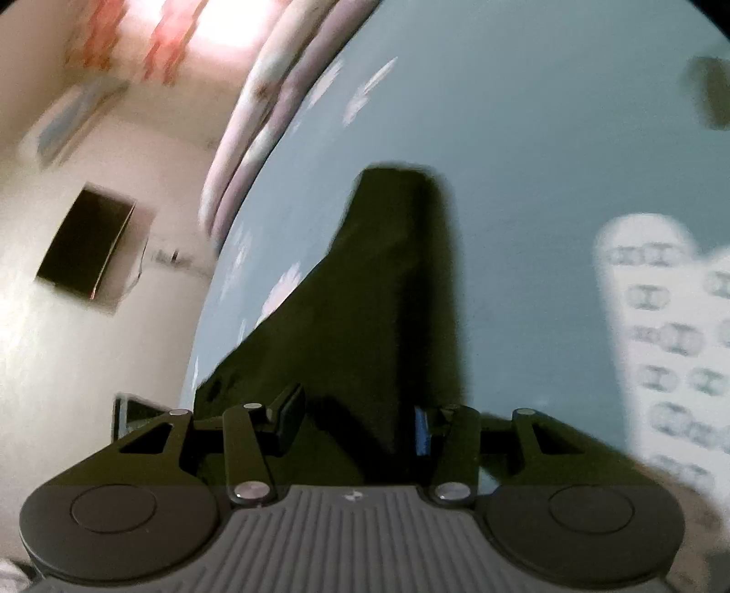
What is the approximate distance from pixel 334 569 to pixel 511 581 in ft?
0.09

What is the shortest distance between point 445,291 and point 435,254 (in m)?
0.02

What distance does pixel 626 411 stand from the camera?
72mm

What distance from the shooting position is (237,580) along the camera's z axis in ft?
0.12

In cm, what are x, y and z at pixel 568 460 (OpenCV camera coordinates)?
(4.8, 3.3, 6.1)

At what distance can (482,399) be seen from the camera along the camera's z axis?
12.1 centimetres

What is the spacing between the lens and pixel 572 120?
10.7cm

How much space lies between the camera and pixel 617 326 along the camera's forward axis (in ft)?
0.27

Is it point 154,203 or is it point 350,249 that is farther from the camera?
point 154,203

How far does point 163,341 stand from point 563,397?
82.95 inches

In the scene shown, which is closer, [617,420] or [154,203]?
[617,420]

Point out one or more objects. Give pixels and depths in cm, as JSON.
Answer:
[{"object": "black garment", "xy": [388, 292], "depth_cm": 15.8}, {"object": "dark wall screen", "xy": [86, 246], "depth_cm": 156.5}]

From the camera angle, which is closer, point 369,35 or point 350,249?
point 350,249

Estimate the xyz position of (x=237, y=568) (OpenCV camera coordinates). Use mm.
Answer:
(-18, 38, 38)

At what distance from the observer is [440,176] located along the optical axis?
7.16 inches

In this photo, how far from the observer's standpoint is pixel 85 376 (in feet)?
4.80

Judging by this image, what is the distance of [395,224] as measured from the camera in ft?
0.56

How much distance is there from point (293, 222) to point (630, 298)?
0.41 m
